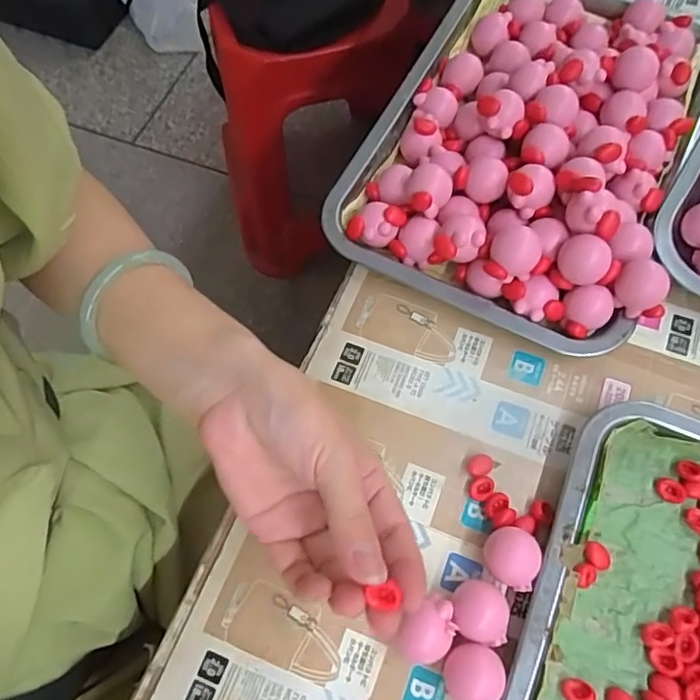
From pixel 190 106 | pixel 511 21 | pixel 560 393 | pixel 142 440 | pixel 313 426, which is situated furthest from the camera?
pixel 190 106

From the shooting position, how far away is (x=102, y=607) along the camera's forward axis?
0.335 m

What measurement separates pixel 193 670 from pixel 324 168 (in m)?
1.367

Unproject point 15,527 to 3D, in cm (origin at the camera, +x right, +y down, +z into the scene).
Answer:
(-16.7, 8.9, 28.1)

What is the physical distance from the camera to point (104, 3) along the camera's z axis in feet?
5.549

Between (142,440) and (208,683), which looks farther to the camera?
(142,440)

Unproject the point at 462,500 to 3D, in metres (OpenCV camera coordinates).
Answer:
(0.065, 0.086, 0.322)

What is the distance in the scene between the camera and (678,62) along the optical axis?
1.342ft

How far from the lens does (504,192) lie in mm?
373

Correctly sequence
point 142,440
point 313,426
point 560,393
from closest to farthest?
point 313,426 < point 560,393 < point 142,440

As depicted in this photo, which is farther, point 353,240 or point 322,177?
point 322,177

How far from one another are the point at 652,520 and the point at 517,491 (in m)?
0.076

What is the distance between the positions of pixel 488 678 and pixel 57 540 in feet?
0.815

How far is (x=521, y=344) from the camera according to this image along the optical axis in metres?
0.360

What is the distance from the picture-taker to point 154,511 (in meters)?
0.366

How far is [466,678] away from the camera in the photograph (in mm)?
269

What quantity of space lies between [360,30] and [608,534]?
2.661ft

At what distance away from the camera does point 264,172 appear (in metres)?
1.014

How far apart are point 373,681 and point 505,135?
340 mm

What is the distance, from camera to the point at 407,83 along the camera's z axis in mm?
422

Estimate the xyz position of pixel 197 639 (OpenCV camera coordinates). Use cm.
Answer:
(-8.0, 15.3, 29.6)

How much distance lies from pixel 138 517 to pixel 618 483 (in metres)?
0.291

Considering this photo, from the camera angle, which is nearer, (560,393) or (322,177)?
(560,393)
